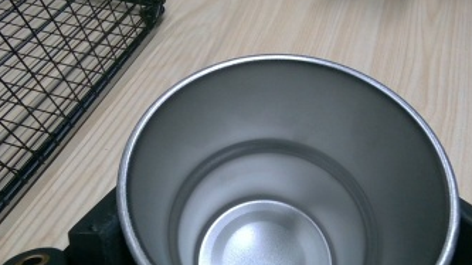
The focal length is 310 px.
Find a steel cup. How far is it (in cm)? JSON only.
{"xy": [285, 204], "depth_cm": 12.6}
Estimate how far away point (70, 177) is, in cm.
16.9
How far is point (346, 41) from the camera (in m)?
0.232
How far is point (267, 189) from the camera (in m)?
0.122
